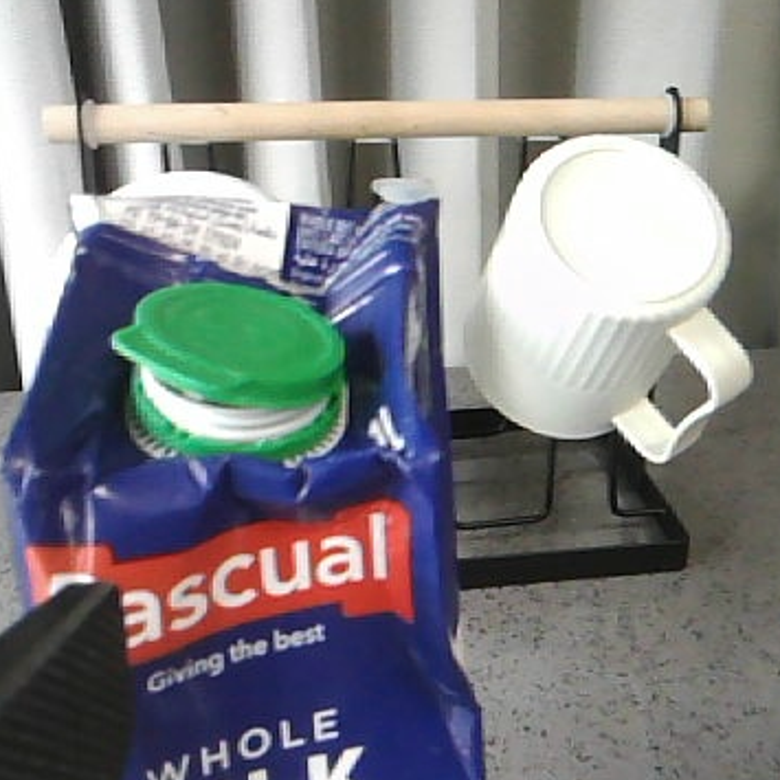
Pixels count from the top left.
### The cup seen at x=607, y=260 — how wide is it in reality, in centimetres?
about 8.6 cm

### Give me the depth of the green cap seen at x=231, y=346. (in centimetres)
about 15.0 cm

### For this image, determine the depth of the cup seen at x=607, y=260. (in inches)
about 13.9 in

